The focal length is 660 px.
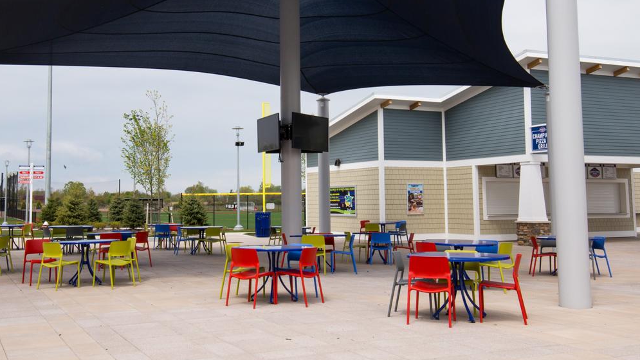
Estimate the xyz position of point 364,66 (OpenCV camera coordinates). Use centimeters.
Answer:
(114, -296, 1739)

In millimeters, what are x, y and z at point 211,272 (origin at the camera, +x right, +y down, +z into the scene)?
(-2112, 1778, 12808)

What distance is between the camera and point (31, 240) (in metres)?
11.0

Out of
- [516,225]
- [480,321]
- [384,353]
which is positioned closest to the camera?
[384,353]

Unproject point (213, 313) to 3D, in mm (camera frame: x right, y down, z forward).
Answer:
(-1307, 1630, 8132)

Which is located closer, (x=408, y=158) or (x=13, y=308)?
(x=13, y=308)

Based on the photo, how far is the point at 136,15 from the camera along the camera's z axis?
41.1ft

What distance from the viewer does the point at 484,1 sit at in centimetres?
1140

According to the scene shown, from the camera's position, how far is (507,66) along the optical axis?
1486 centimetres

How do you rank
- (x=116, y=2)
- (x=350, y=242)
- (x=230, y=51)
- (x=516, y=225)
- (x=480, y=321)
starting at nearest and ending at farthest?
(x=480, y=321)
(x=116, y=2)
(x=350, y=242)
(x=230, y=51)
(x=516, y=225)

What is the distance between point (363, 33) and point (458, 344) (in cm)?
982

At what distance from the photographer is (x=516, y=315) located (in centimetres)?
808

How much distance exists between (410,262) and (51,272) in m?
8.28

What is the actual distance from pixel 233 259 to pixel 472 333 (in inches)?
125

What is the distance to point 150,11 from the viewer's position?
12495mm

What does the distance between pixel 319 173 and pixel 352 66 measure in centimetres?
430

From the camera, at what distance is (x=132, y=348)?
242 inches

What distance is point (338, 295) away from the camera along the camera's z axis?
32.0ft

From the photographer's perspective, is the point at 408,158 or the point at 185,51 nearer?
the point at 185,51

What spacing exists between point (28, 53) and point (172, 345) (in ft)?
31.5

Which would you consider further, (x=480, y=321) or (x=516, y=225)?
(x=516, y=225)

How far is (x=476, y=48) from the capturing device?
45.4 ft

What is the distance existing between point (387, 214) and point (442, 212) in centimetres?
228
